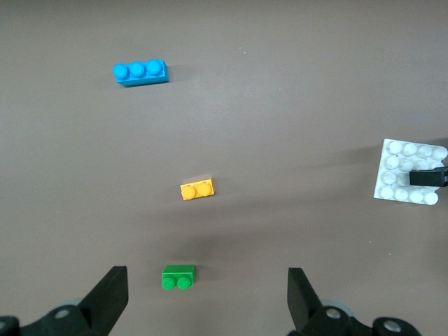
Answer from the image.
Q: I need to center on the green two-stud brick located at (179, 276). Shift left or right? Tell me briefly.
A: Going by the photo, left.
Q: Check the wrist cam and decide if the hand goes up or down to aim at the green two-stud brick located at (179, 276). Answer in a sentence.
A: Shift down, then it points at the green two-stud brick located at (179, 276).
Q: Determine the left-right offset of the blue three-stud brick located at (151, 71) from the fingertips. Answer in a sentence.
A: My estimate is 0.130 m to the left.
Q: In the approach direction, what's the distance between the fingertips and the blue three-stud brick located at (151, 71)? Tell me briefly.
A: Estimated 0.363 m.
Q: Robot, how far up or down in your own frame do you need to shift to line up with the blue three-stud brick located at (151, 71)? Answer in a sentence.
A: Go 0.217 m up.
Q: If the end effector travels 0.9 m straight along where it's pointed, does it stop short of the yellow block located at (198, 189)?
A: No.
